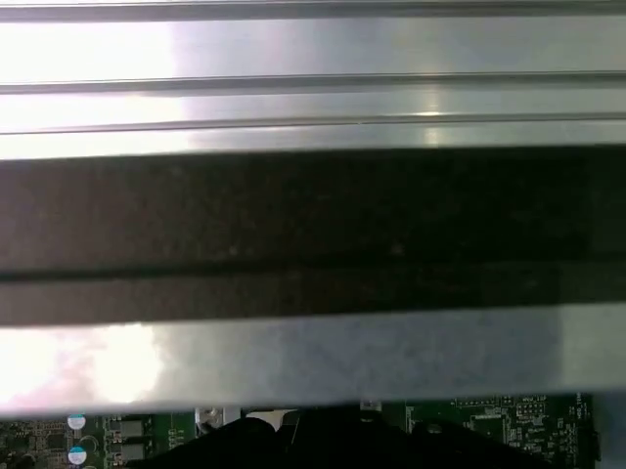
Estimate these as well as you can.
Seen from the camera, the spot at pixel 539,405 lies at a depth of 180 millimetres.
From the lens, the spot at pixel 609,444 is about 195 millimetres away.
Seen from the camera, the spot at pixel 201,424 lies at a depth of 169 millimetres.
